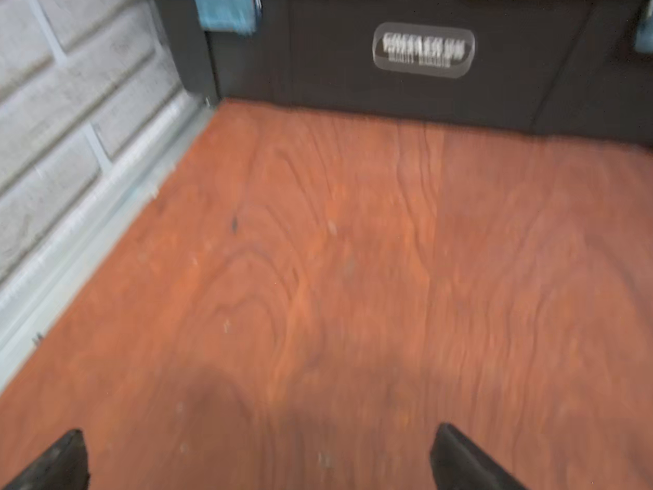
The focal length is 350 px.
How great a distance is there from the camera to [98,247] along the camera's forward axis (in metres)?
0.252

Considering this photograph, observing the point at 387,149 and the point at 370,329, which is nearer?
the point at 370,329

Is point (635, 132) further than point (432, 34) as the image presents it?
Yes

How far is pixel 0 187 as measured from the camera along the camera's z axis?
188 mm

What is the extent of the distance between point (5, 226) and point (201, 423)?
0.181 metres

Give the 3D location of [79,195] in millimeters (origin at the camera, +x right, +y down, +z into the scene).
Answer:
(-195, -37, 246)

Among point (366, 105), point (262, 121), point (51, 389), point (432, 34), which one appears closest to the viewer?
point (51, 389)

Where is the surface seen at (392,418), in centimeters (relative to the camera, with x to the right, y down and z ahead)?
(2.8, 7.2, 16.5)

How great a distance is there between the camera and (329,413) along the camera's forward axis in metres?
0.165

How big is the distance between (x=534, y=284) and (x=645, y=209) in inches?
3.83

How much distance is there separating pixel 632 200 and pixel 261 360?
0.248 metres

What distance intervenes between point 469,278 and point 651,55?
6.16 inches

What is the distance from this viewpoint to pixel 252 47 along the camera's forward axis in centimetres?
27.4

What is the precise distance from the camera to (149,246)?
23.0 centimetres

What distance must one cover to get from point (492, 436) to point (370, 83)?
0.219m

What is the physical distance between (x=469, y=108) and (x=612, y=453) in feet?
0.648

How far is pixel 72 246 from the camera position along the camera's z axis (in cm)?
24.5

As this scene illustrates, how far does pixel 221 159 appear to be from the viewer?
28.4 cm

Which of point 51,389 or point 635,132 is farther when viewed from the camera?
point 635,132

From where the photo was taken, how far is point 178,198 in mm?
257

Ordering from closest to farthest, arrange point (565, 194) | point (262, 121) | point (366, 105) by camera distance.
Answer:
point (565, 194) < point (366, 105) < point (262, 121)

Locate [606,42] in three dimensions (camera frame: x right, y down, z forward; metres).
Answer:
(0.156, -0.109, 0.232)

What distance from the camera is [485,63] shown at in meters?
0.246
